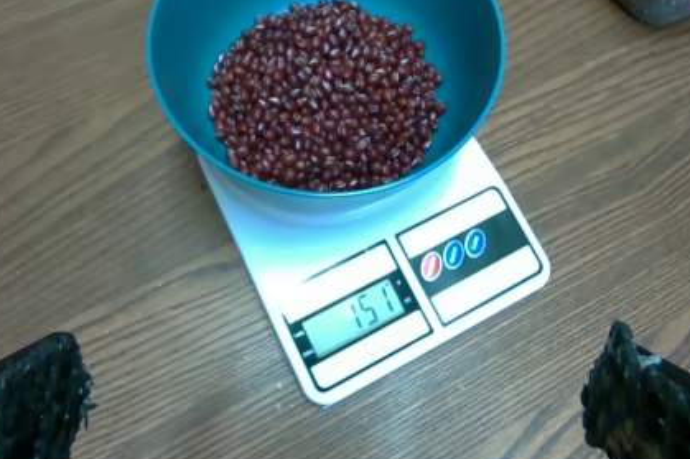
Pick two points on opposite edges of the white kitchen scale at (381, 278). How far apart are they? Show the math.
Physical span ≈ 15.2 cm
Edge pixels: (255, 287), (494, 168)
Span in the image = √((494 − 255)² + (287 − 168)²) = 267 px
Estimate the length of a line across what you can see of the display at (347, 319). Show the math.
Physical span ≈ 5.1 cm
Edge pixels: (310, 339), (396, 295)
Span in the image = √((396 − 310)² + (339 − 295)²) = 97 px
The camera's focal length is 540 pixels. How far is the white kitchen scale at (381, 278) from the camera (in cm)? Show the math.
Distance = focal length × physical span / span in the image = 540 × 15.2 / 267 = 30.7 cm
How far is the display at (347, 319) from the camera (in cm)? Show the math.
Distance = focal length × physical span / span in the image = 540 × 5.1 / 97 = 28.4 cm
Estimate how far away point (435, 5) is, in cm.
29.9
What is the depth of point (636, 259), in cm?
32.0
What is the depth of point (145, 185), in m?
0.325
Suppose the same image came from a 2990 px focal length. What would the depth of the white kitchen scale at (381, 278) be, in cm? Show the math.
Distance = focal length × physical span / span in the image = 2990 × 15.2 / 267 = 170.2 cm
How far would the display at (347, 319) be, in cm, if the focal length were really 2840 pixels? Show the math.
Distance = focal length × physical span / span in the image = 2840 × 5.1 / 97 = 149.3 cm
